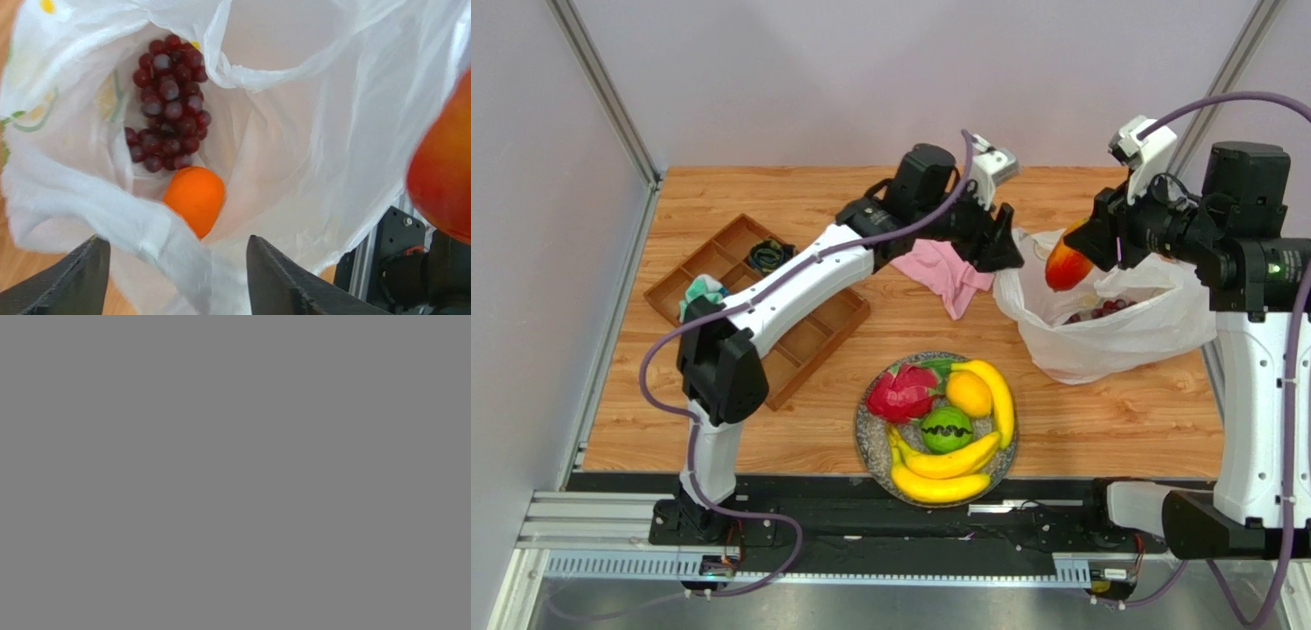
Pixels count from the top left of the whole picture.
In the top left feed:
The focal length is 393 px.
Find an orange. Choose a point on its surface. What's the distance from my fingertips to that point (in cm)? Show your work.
Where the fingertips would meet: at (177, 247), depth ≈ 14.9 cm
Orange: at (195, 197), depth ≈ 39.0 cm
Ahead = object depth − fingertip depth = 39.0 − 14.9 = 24.1 cm
Right of the fingertips ≈ 1.7 cm
Down from the fingertips ≈ -1.8 cm
Straight-line distance = √(ahead² + right² + down²) = √(24.1² + 1.7² + (-1.8)²) = 24.2 cm
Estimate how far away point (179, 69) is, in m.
0.414
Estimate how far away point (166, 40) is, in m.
0.424
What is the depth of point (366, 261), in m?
0.492
